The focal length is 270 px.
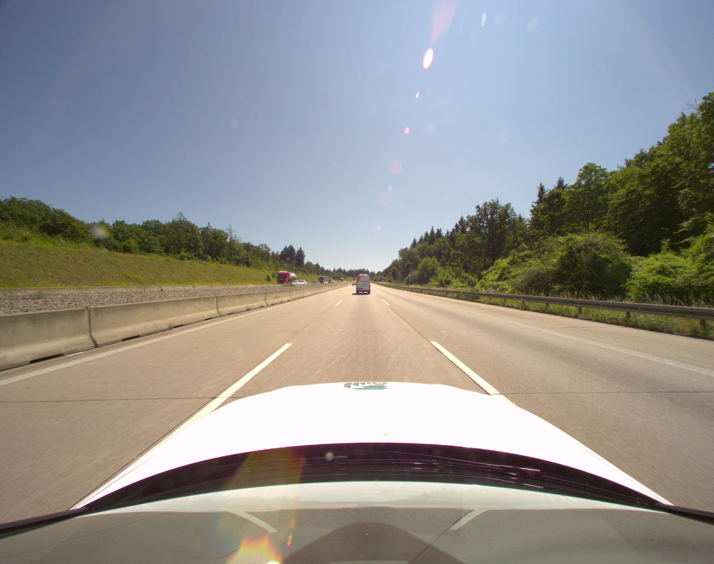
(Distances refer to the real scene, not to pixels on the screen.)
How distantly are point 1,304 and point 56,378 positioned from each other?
5.06 metres

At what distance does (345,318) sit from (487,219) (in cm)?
5672

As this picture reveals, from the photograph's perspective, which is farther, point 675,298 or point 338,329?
point 675,298

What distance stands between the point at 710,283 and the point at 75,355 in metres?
19.9

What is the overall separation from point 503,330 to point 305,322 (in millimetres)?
7012

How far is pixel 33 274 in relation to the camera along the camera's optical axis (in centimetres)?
2650

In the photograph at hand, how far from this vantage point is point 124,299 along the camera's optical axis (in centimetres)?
1006

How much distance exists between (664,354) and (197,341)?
35.5 feet

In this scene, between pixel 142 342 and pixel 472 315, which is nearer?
pixel 142 342

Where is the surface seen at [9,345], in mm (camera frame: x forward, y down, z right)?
(5200, 1245, -6865)

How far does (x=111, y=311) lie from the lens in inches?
290

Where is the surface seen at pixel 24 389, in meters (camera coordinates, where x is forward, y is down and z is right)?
(4.06, 1.63, -5.13)

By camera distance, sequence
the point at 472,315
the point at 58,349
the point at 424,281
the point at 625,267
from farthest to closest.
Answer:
the point at 424,281, the point at 625,267, the point at 472,315, the point at 58,349

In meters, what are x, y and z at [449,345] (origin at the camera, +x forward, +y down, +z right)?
(6.29, 1.52, 2.07)

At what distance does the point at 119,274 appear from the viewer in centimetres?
3620

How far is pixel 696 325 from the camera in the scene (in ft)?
23.0

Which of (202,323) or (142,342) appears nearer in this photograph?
(142,342)

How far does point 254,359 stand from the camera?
5.42m

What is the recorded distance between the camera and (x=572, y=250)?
16685 millimetres

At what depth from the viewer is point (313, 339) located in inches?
287

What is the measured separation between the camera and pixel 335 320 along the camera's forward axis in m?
11.0

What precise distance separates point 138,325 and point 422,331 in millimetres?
8737

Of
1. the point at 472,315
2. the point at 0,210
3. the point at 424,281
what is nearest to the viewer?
the point at 472,315
